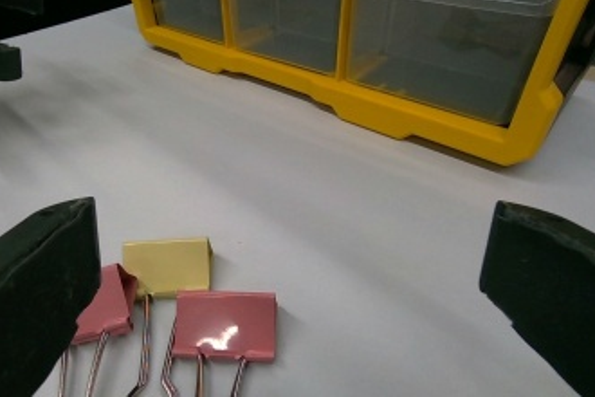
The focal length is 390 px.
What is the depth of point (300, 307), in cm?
17.6
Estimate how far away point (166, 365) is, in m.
0.16
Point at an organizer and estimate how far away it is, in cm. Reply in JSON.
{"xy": [424, 47], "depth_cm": 24.3}
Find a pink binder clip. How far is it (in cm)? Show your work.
Location: (226, 325)
Edges: (173, 342), (275, 345)
Apparent size = sqrt((275 - 173)^2 + (345 - 342)^2) = 102 px
Physical size ≈ 4.2 cm
Depth = focal length * physical size / apparent size = 390 * 4.2 / 102 = 16.1 cm
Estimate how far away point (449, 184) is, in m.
0.23
